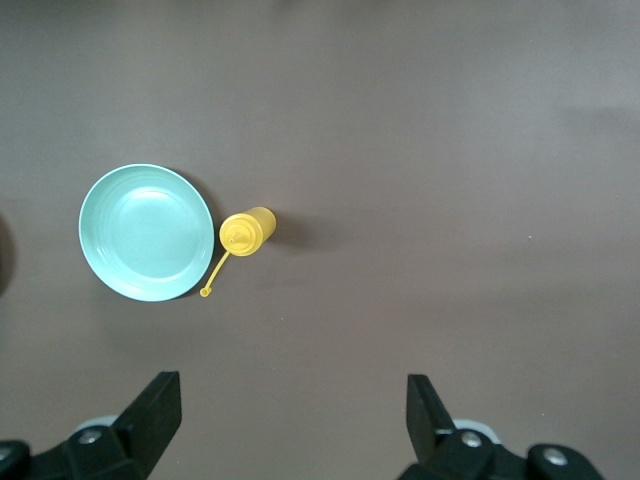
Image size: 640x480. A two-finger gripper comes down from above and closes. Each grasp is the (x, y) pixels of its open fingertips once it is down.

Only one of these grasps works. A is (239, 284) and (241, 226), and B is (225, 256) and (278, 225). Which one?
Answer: B

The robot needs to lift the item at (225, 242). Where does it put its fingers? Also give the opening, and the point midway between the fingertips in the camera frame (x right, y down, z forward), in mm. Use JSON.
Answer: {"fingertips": [[230, 207], [261, 257]], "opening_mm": 68, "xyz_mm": [-88, -10, 445]}

